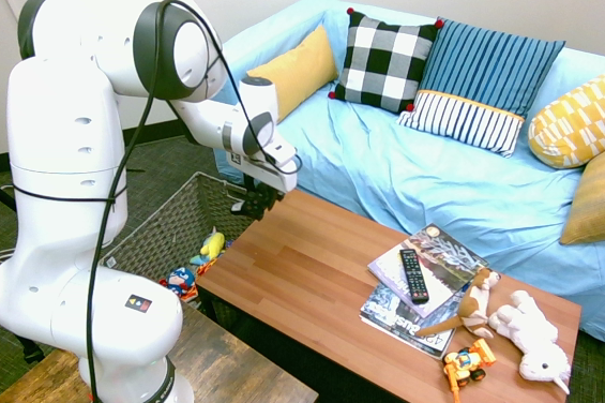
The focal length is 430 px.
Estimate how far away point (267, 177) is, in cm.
106.6
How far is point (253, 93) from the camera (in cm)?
89.9
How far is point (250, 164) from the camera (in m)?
1.077
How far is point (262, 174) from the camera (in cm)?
106.8
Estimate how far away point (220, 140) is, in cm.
89.2
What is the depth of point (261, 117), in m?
0.888
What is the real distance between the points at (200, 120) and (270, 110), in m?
0.148
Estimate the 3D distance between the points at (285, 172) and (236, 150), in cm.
14.7
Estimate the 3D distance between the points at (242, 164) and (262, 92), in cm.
23.7
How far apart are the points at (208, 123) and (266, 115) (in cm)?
11.9
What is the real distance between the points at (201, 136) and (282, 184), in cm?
23.3
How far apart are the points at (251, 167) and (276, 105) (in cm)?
18.9
